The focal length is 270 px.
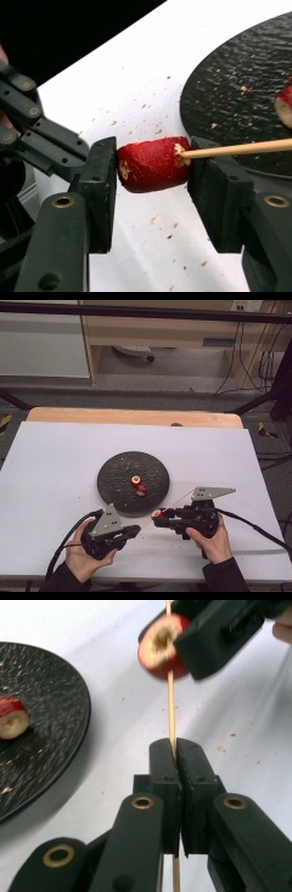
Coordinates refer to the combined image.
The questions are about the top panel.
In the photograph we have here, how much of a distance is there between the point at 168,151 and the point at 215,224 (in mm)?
29

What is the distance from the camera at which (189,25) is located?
16.65 inches

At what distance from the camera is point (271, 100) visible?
225mm

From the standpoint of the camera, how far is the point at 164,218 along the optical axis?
0.659 ft

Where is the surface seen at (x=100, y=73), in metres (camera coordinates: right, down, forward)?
(-0.078, -0.123, 0.446)

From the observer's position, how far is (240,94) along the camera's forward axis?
24.4cm

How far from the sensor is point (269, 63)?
254mm

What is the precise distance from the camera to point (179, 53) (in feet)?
1.222

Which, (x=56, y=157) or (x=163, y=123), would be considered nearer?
(x=56, y=157)

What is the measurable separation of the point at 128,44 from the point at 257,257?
0.472 meters

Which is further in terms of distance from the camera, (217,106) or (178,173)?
(217,106)

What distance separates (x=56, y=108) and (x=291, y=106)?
13.64 inches

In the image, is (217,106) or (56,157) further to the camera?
(217,106)

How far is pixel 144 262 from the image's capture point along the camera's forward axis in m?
0.183

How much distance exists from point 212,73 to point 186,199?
0.451 ft

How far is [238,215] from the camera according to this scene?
0.077 meters

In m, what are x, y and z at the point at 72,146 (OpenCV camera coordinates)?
(-0.040, 0.000, 0.142)
